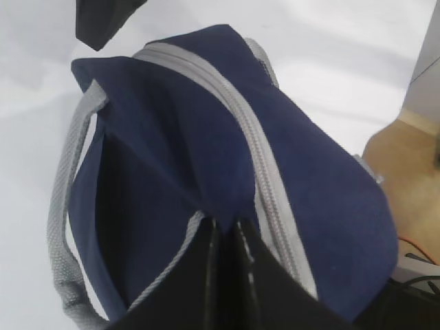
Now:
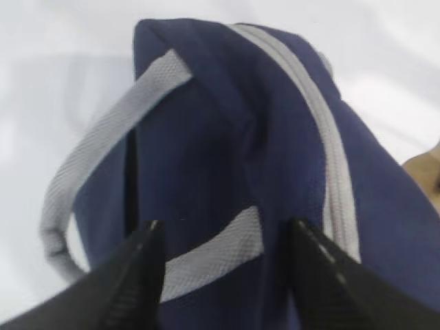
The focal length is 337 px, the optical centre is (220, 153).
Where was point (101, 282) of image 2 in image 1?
on the gripper
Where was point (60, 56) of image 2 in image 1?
[42, 101]
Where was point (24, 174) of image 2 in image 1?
[26, 210]
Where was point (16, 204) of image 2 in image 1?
[23, 239]
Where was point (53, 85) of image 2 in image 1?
[40, 127]
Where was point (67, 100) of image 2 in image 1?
[55, 138]
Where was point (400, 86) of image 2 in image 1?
[357, 67]
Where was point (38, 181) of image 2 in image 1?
[39, 215]
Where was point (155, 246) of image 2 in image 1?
on the gripper
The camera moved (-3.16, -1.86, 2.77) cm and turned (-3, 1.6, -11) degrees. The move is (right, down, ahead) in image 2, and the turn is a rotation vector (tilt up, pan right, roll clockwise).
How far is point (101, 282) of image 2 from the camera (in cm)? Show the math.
Match in image 1: it moves with the camera, so can't triangulate
Depth by eye ≈ 7.8 cm
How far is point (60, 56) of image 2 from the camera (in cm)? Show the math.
Match in image 1: (42, 101)
Lens distortion: small
Corrected for the turn = (42, 101) rotated by (3, -1.6, 11) degrees = (43, 47)
Shift in x = 43 − 60 = -17 px
Pixels from centre = 43 − 220 = -177 px
Depth = (focal length × move right − pixels from centre × move ahead) / shift = (337 × (-3.16) − (-177) × 2.77) / (-17) = (-1064.92 − (-490.29)) / (-17) = -574.63 / (-17) = 33.8 cm
